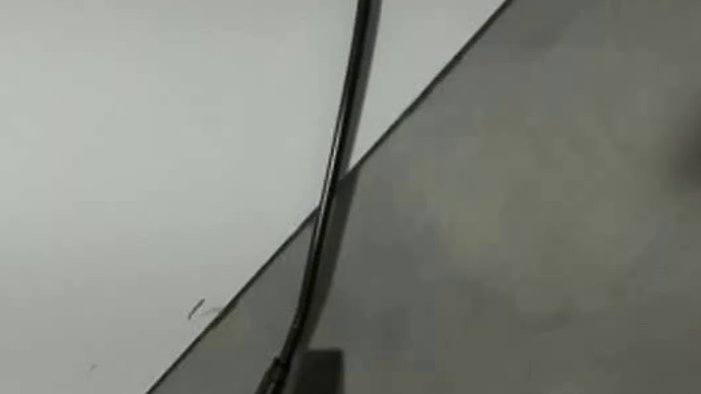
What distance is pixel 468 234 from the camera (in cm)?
29.4

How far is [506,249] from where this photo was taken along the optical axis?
29.5 cm

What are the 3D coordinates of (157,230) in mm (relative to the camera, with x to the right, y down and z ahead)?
(-55, 10, 288)

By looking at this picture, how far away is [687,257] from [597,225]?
31mm

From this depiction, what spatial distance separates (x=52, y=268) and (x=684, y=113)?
19.0 cm

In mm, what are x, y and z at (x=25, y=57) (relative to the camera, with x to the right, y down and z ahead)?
(-86, -36, 275)

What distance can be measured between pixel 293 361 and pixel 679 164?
0.435ft

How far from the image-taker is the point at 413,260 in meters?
0.29

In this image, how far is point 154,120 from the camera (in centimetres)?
28.0

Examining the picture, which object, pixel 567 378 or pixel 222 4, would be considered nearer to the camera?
pixel 222 4

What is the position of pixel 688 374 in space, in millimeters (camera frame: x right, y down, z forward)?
(111, 58, 308)

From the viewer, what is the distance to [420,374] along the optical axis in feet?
1.00

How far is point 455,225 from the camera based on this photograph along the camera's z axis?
29.3 centimetres

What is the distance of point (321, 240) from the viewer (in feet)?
0.94

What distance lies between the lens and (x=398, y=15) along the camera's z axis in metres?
0.28

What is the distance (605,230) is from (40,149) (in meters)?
0.17

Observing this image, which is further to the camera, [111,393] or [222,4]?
[111,393]

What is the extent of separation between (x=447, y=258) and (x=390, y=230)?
2.0 cm

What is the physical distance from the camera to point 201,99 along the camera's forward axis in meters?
0.28

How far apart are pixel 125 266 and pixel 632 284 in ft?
0.51
